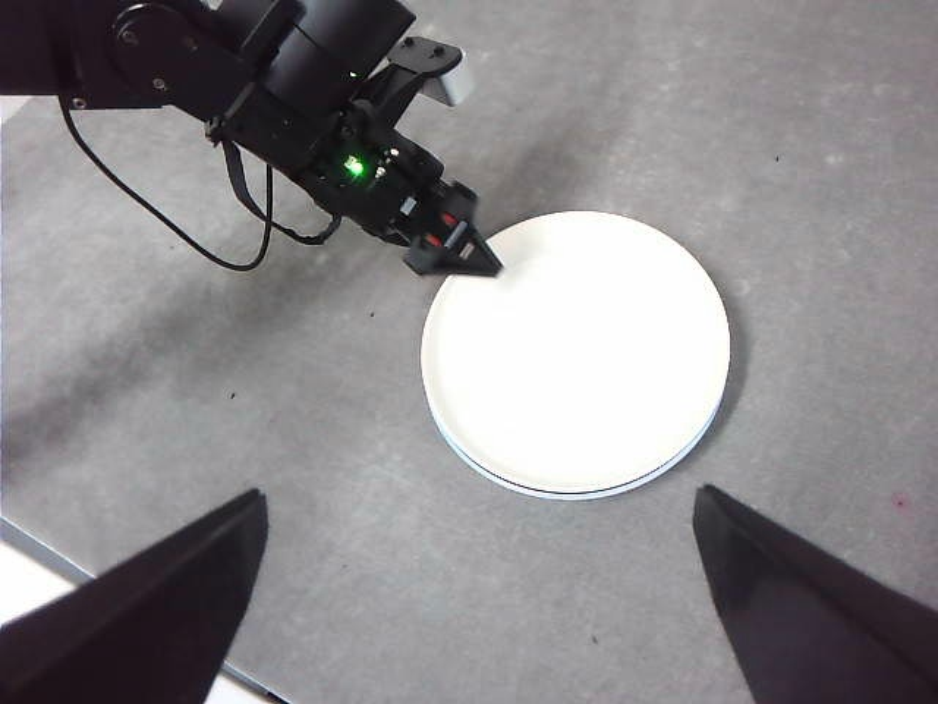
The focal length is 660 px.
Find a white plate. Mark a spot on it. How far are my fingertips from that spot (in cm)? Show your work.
Where the fingertips would meet: pixel (486, 508), depth ~ 12.3 cm
White plate: pixel (575, 367), depth ~ 46.5 cm
Ahead = object depth - fingertip depth = 46.5 - 12.3 = 34.2 cm
Right of the fingertips ~ 6.6 cm
Down from the fingertips ~ -1.7 cm
Total distance = sqrt(ahead**2 + right**2 + down**2) = sqrt(34.2**2 + 6.6**2 + (-1.7)**2) = 34.9 cm
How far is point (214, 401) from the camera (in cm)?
50.7
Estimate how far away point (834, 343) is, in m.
0.440
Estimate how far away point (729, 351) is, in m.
0.429
